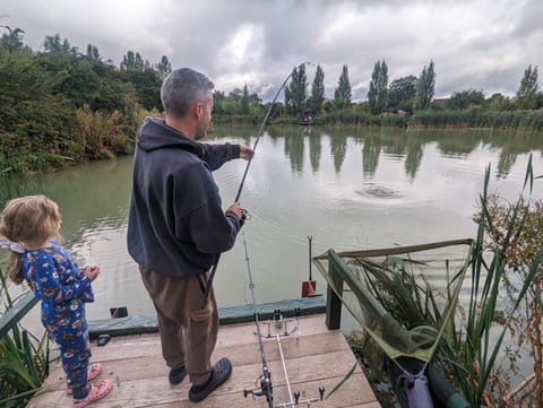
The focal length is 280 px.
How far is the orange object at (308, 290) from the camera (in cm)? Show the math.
Edges: (308, 280), (308, 297)
Actual span ~ 14.5 cm
Apparent span = 297 - 280 = 17 px
Distance = focal length * actual span / apparent span = 280 * 14.5 / 17 = 238.8 cm
